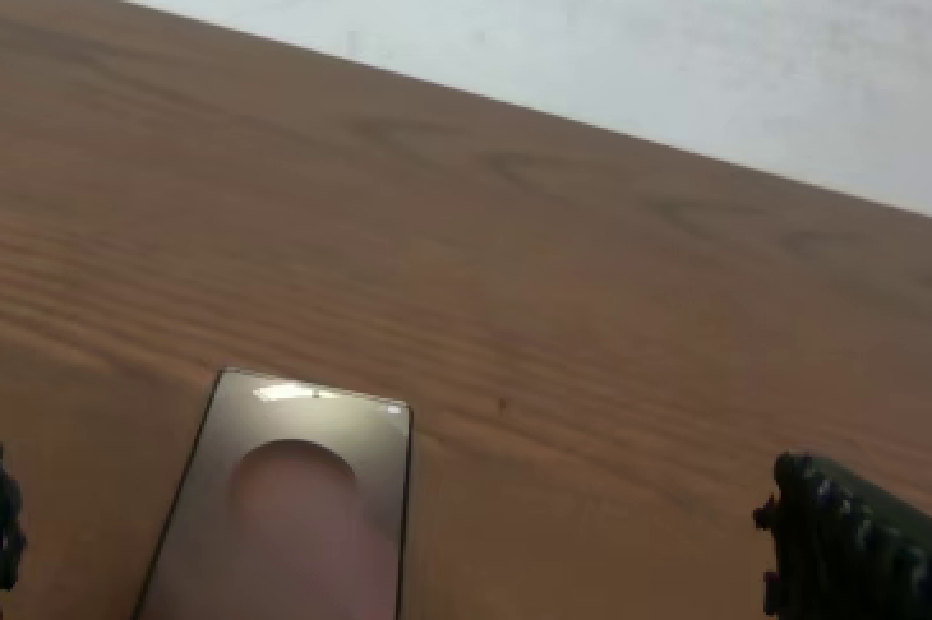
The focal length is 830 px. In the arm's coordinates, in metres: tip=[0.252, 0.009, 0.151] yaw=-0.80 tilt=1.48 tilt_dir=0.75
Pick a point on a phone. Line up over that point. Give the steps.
Phone: at (277, 575)
Going straight down, the gripper lands: below the image
Error right in the image ~ -0.001 m
Error up in the image ~ 0.100 m
Image right, in the arm's axes = (cos(yaw), sin(yaw)) = (cos(-0.80), sin(-0.80)) = (0.697, -0.717)
Image up, in the arm's axes = (-sin(yaw), cos(yaw)) = (0.717, 0.697)
Move = error right * image right + error up * image up = -0.001 * (0.697, -0.717) + 0.100 * (0.717, 0.697) = (0.071, 0.070) m
Goal = tip + move = (0.252, 0.009) + (0.071, 0.070) = (0.323, 0.079) m
Length of the move = sqrt(0.071**2 + 0.070**2) = 0.100 m
Lined up already (within 0.02 m)? 0.100 >= 0.02, so no
